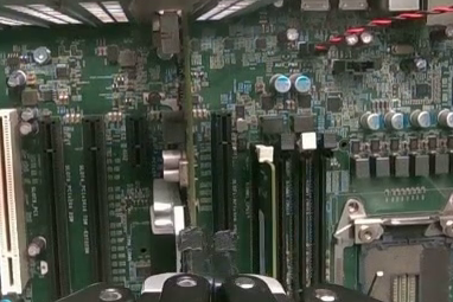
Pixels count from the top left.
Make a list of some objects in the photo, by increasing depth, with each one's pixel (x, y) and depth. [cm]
1. black memory slot: [52, 145], 21.7 cm
2. black memory slot: [94, 148], 22.1 cm
3. black memory slot: [221, 123], 22.2 cm
4. blue cylindrical capacitor: [280, 84], 22.5 cm
5. blue cylindrical capacitor: [301, 83], 22.7 cm
6. black memory slot: [302, 162], 23.0 cm
7. black memory slot: [255, 206], 23.1 cm
8. black memory slot: [317, 188], 23.3 cm
9. black memory slot: [284, 227], 23.4 cm

